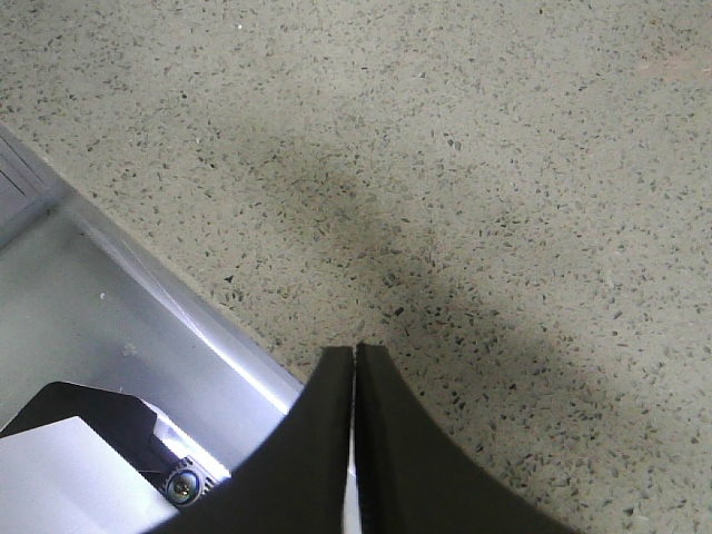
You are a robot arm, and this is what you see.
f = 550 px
Q1. How far away from the viewer does point (x=483, y=458) sit (mm)?
A1. 185

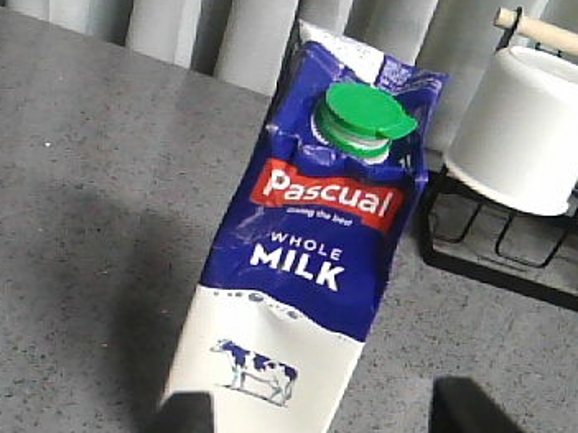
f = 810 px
Q2. How far away from the viewer does point (x=94, y=307) sit (mm)?
A2. 454

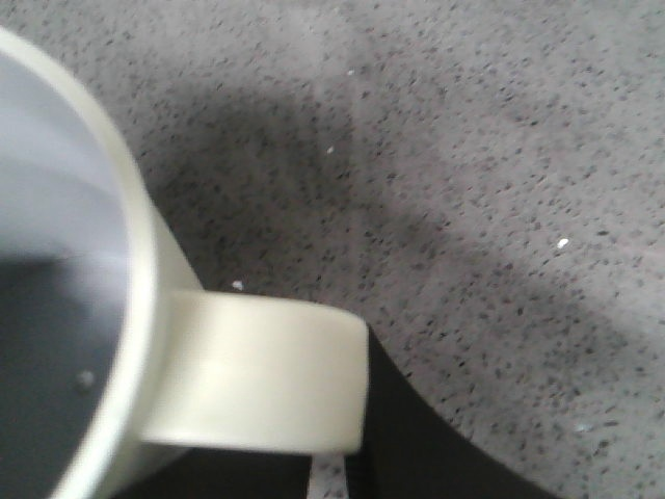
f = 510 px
Q3. How far away from the viewer does point (x=472, y=207) sit (mm)?
A3. 188

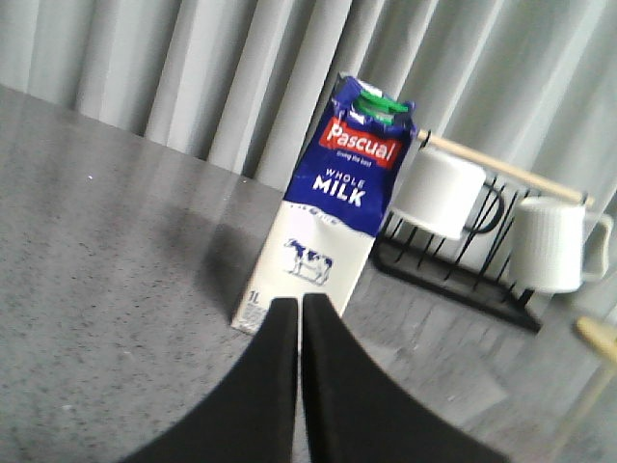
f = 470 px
Q4. How far away from the viewer does point (x=302, y=93) sit (mm)?
A4. 739

